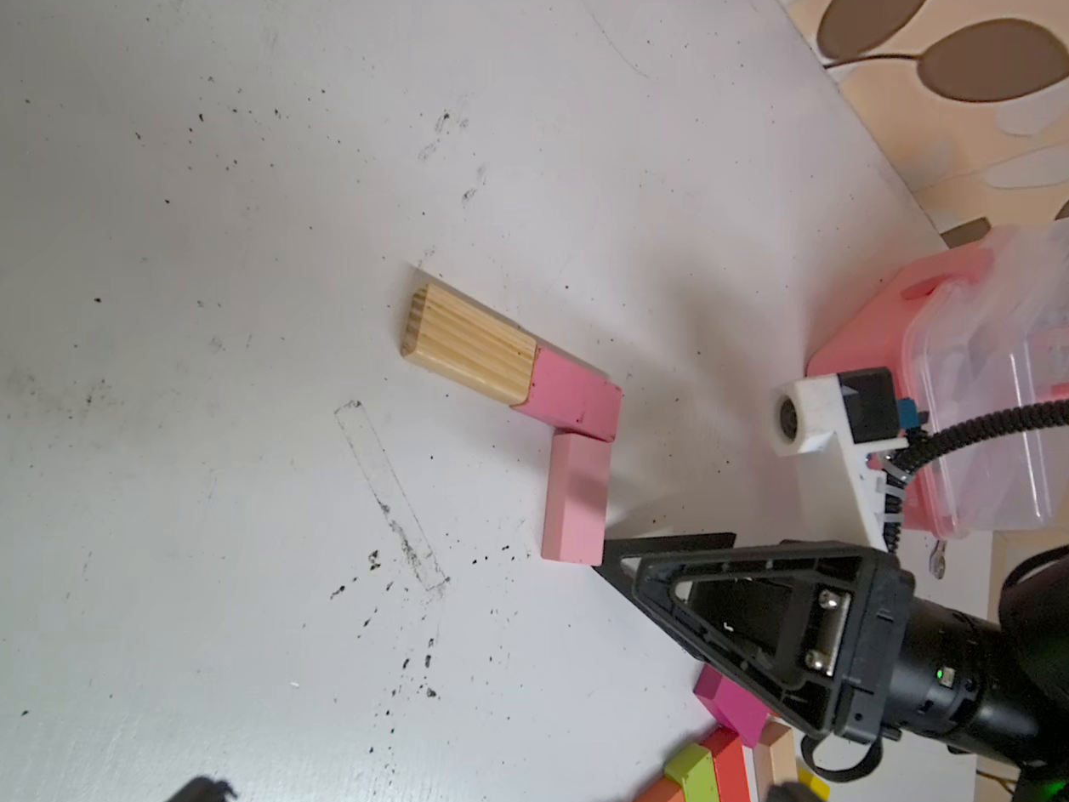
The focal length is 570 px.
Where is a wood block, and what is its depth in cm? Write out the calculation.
Position in the image: (461, 341)
Edges: (408, 316), (531, 372)
Size in the image = √((531 − 408)² + (372 − 316)²) = 135 px
Physical size ≈ 6.1 cm
Distance = focal length × physical size / size in the image = 570 × 6.1 / 135 = 25.8 cm
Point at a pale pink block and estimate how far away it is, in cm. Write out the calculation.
Position in the image: (580, 457)
Edges: (571, 562), (582, 435)
Size in the image = √((582 − 571)² + (562 − 435)²) = 127 px
Physical size ≈ 6.0 cm
Distance = focal length × physical size / size in the image = 570 × 6.0 / 127 = 26.9 cm
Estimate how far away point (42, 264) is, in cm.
17.6
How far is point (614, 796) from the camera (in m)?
0.316
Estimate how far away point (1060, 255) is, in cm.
40.4
